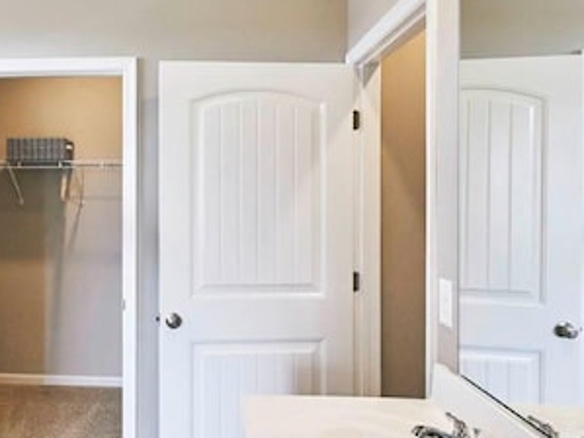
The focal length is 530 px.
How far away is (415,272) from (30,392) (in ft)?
9.88

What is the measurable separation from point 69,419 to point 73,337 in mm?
786

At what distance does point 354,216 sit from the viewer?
2430 mm

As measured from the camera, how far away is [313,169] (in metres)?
2.36

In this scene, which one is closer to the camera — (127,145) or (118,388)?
(127,145)

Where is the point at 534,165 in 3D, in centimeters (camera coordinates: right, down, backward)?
(48, -11, -125)

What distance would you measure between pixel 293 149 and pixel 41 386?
295 cm

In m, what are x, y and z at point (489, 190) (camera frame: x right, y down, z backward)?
(0.46, -0.07, -1.44)

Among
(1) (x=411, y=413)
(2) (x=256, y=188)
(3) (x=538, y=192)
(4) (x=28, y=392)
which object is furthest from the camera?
(4) (x=28, y=392)

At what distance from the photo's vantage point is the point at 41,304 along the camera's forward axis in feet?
12.7

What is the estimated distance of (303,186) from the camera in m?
2.36

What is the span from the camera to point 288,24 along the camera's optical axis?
99.0 inches

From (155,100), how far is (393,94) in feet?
3.48

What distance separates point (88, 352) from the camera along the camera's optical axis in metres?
3.95

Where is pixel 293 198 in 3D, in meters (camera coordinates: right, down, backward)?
(-0.01, -0.09, -2.35)

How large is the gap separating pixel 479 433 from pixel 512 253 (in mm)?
411

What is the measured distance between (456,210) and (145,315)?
4.89 ft

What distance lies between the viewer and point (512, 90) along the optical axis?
1318 mm

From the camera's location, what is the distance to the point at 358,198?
2431 millimetres

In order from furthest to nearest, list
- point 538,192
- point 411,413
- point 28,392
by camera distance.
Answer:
point 28,392, point 411,413, point 538,192

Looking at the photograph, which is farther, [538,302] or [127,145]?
[127,145]

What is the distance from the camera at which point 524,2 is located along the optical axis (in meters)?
1.25

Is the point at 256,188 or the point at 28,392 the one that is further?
the point at 28,392
